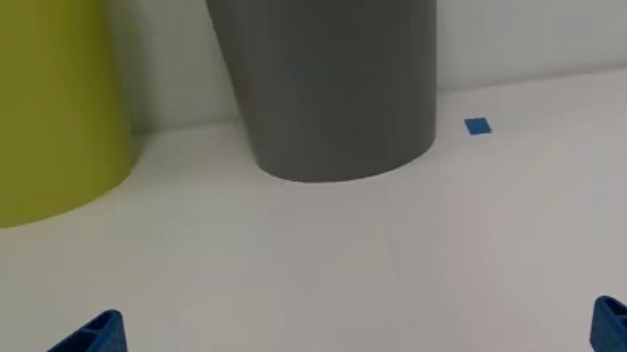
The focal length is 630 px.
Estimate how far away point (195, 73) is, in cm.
62.9
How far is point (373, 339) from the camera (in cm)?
30.7
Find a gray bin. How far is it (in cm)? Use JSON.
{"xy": [322, 4], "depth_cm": 41.9}
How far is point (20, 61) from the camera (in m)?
0.44
